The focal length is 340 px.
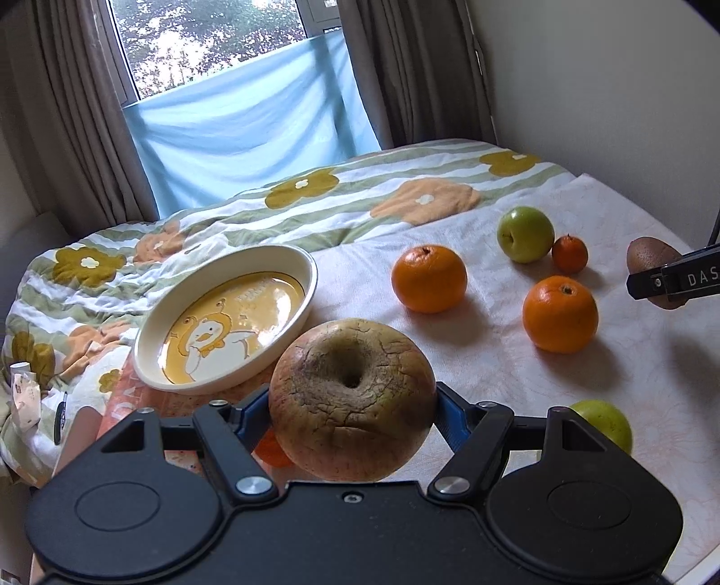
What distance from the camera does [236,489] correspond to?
2.31 inches

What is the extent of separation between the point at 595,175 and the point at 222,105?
1.528 meters

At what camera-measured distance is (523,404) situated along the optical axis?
187mm

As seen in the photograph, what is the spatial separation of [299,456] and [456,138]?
4.820 feet

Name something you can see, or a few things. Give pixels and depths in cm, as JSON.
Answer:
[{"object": "blue cloth", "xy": [252, 122], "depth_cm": 132.0}, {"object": "cream duck plate", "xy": [225, 322], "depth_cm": 31.8}, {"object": "large wrinkled brown apple", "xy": [353, 398], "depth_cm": 11.2}]

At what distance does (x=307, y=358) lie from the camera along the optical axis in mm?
123

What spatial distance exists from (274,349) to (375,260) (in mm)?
152

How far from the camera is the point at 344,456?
0.105m

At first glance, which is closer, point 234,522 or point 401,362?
point 234,522

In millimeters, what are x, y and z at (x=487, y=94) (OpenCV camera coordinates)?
(597, -971, 1178)

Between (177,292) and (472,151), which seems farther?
(472,151)

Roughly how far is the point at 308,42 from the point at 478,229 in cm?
141.8

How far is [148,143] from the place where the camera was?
1246 mm

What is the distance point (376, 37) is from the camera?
1.058 meters

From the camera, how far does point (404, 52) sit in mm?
1088

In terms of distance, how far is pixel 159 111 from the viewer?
3.839 feet

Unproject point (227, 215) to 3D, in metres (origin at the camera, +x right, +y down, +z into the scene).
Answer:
(-0.430, -0.331, 1.056)

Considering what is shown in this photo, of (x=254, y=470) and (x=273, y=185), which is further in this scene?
(x=273, y=185)
